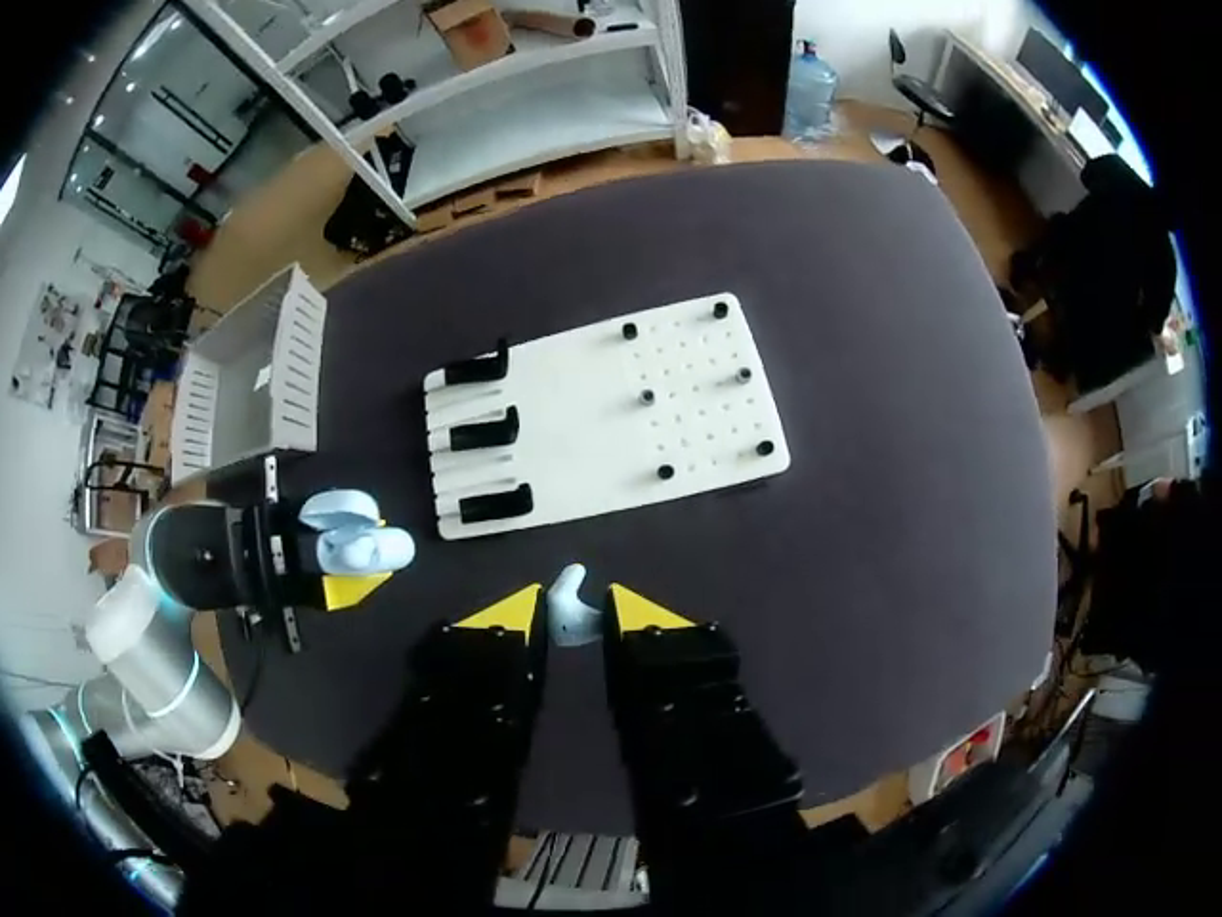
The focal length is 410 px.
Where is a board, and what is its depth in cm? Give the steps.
Location: (602, 411)
Edges: (576, 327), (619, 511)
Span in pixels = √((619 - 576)² + (511 - 327)²) = 189 px
Physical span ≈ 16.0 cm
Depth = focal length × physical span / span in pixels = 410 × 16.0 / 189 = 34.7 cm
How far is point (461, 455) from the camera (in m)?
0.34
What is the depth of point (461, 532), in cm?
32.9
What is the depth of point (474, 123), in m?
1.30
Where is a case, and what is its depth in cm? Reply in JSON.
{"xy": [354, 551], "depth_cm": 15.9}
